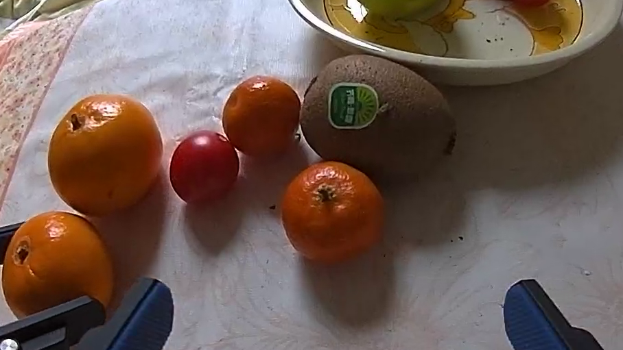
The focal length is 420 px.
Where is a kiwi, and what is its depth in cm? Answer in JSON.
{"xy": [374, 116], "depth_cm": 15.6}
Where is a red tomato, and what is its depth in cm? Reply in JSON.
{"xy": [203, 162], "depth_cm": 17.4}
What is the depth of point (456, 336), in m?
0.141
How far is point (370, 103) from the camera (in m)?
0.157
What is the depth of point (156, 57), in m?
0.260
